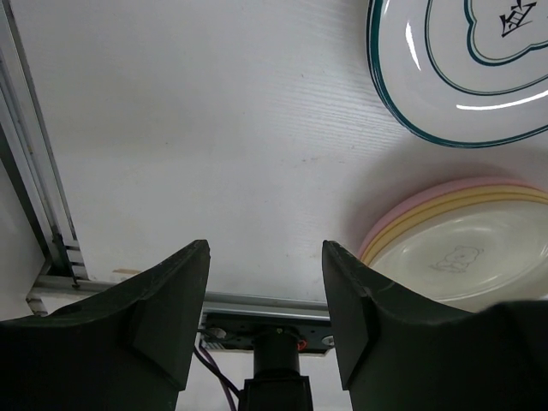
(1) How far apart are the metal rail located at (x=257, y=301) and the surface at (x=521, y=318) in real space, point to point?
A) 12.0 centimeters
B) 27.5 centimeters
C) 41.5 centimeters
D) 18.2 centimeters
Solution: C
(2) How much is the distance from the cream plate located at (x=462, y=257) to the surface at (x=115, y=178)?
A) 74.2 centimeters
B) 107.5 centimeters
C) 51.2 centimeters
D) 35.3 centimeters
Solution: D
(3) Estimate depth: the cream plate located at (x=462, y=257).
A) 67.3 centimeters
B) 35.6 centimeters
Solution: B
(4) In this image, which is closer: the surface at (x=26, y=167) or the metal rail located at (x=257, y=301)?
A) the surface at (x=26, y=167)
B) the metal rail located at (x=257, y=301)
Solution: A
(5) What depth does the camera see the surface at (x=521, y=318) at?
A) 2.1 centimeters
B) 1.3 centimeters
C) 3.2 centimeters
Solution: C
